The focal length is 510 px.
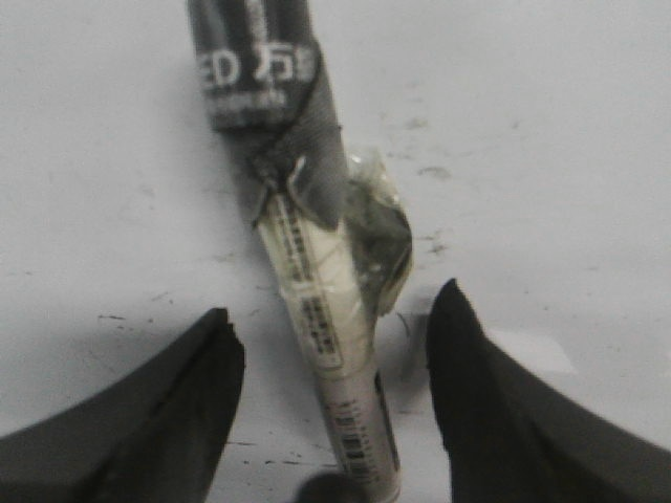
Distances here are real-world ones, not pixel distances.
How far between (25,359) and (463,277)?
123 millimetres

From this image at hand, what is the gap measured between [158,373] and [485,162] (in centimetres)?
7.8

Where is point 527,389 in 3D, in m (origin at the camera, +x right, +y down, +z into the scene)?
(0.030, 0.025, 0.081)

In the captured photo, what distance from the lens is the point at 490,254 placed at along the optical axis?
0.12 metres

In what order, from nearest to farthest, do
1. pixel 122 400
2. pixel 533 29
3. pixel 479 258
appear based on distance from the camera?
1. pixel 122 400
2. pixel 533 29
3. pixel 479 258

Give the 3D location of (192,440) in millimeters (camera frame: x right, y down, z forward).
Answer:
(-26, 38, 93)

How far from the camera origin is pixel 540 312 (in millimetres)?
125

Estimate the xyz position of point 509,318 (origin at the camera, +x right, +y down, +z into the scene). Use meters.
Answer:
(0.042, 0.022, 0.126)

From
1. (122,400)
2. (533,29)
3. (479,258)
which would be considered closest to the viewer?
(122,400)

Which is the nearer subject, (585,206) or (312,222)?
(312,222)

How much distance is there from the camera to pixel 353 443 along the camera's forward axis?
4.48 inches

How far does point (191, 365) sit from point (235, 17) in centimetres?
6.1

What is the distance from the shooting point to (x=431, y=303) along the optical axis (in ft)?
0.42

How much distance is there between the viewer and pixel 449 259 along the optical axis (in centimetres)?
12.2

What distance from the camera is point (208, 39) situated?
8.0cm

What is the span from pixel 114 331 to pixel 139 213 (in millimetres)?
37

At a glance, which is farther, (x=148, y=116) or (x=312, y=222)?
(x=148, y=116)

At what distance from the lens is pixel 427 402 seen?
5.43 inches

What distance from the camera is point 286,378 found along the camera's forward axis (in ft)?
0.46

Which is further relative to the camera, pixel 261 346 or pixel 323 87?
pixel 261 346

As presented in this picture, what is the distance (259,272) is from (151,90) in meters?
0.05

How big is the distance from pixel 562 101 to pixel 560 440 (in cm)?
6.8

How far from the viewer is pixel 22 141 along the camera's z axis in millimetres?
121
